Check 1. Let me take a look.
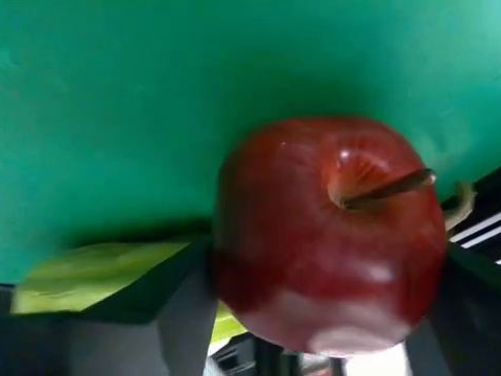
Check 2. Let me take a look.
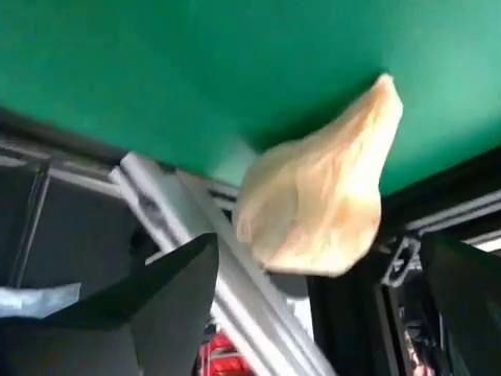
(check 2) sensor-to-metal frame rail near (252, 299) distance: 12.4 cm
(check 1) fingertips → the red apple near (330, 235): 3.5 cm
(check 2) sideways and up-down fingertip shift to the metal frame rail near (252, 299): left: 2.6 cm, then down: 2.6 cm
